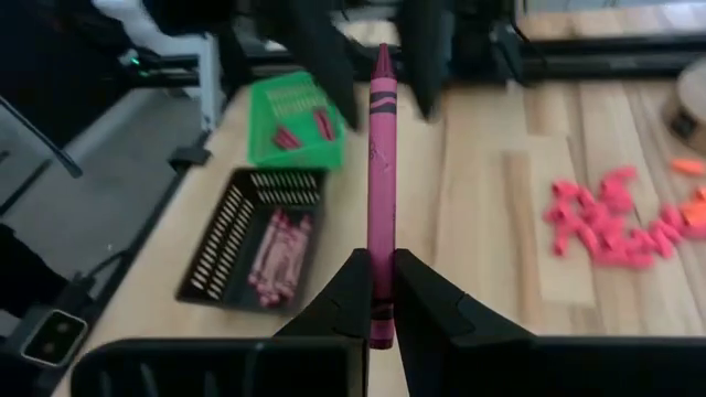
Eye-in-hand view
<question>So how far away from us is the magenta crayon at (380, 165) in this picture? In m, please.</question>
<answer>0.105 m</answer>
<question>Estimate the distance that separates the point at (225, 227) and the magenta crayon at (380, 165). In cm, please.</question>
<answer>30.3 cm</answer>
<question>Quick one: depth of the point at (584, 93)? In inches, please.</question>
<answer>17.7 in</answer>
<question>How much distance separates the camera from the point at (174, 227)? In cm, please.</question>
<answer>43.2 cm</answer>
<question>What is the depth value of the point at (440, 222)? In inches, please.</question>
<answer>14.7 in</answer>
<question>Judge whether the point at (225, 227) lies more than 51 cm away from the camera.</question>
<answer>Nope</answer>
